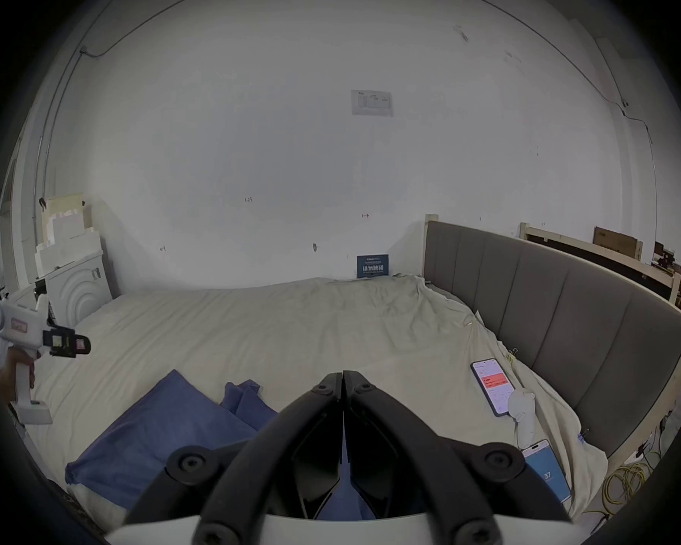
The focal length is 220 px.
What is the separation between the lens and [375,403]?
0.072 metres

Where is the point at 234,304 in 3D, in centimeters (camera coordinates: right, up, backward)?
(-47.0, -13.7, -87.5)

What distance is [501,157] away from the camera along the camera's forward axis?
3.334ft

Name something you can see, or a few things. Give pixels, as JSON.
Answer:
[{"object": "white controller", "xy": [522, 417]}, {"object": "grey headboard", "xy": [554, 300]}]

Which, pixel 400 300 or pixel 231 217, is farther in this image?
pixel 231 217

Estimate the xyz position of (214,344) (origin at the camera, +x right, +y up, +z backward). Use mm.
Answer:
(-397, -221, -583)

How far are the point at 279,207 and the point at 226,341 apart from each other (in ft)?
2.348

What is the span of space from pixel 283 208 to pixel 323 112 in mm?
552

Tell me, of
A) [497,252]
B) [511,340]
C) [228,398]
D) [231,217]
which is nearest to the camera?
[228,398]

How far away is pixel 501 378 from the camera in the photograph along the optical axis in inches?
14.53

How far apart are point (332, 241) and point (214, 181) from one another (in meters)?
0.741

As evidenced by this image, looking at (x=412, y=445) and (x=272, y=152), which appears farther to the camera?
(x=272, y=152)

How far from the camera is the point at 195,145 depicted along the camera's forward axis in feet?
2.970

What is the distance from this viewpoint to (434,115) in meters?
0.941

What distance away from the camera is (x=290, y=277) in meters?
1.165

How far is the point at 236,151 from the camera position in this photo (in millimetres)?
947

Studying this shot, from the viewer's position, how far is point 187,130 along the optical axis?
86.7cm

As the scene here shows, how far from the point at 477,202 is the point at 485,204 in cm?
6.8
